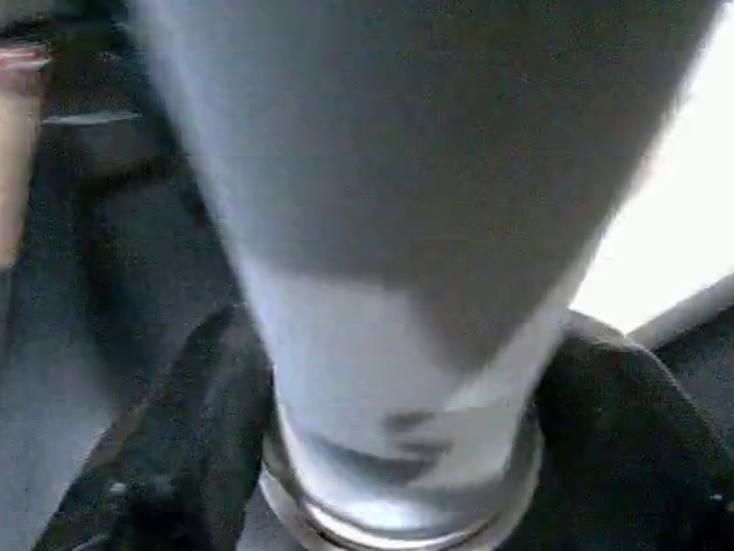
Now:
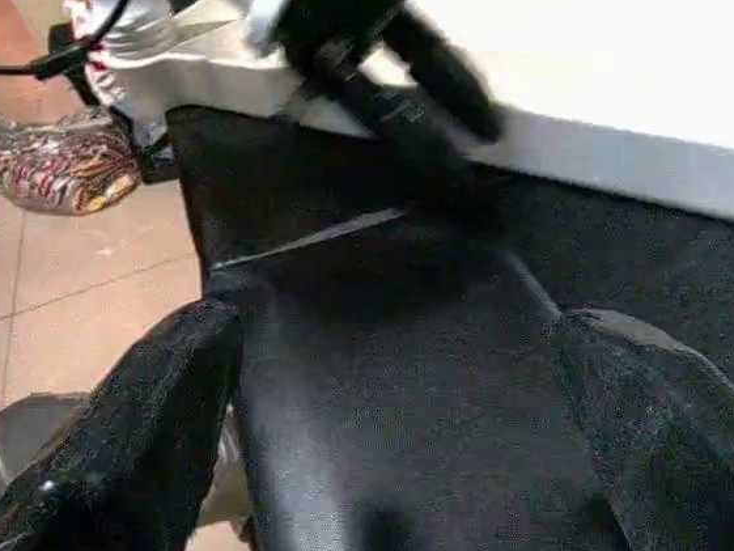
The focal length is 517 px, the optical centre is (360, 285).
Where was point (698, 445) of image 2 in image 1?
on the gripper
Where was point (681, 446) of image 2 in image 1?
on the gripper
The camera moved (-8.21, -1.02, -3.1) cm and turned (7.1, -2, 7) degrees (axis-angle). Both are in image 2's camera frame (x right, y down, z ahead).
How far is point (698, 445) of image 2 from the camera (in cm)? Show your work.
Match in image 1: it moves with the camera, so can't triangulate
Depth by eye ≈ 6.7 cm
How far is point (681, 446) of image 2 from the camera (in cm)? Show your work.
Match in image 1: it moves with the camera, so can't triangulate
Depth by eye ≈ 7.0 cm
